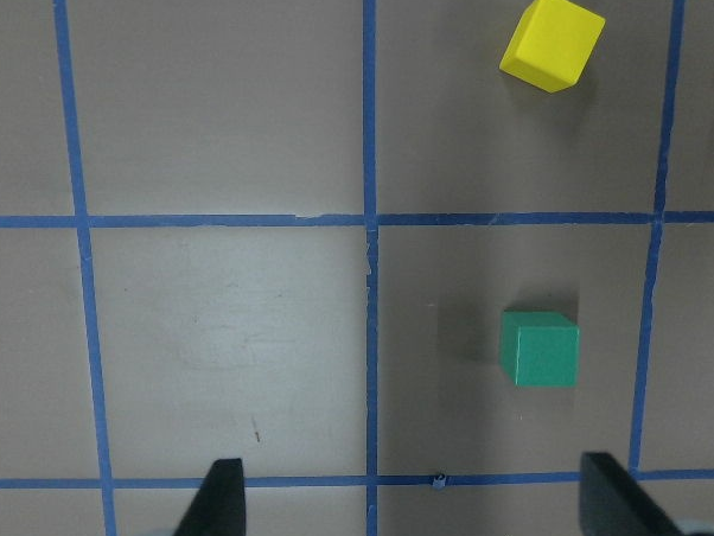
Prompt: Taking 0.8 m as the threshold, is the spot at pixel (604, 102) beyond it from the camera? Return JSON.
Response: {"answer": false}

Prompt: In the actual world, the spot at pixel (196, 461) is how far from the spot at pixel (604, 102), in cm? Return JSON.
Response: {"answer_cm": 46.5}

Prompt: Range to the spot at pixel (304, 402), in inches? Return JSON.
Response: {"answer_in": 19.2}

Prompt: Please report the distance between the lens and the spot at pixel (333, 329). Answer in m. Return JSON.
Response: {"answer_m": 0.475}

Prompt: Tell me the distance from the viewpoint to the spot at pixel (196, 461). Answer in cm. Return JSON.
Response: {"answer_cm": 49.6}

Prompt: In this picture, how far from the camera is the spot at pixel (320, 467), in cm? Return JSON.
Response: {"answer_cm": 49.8}

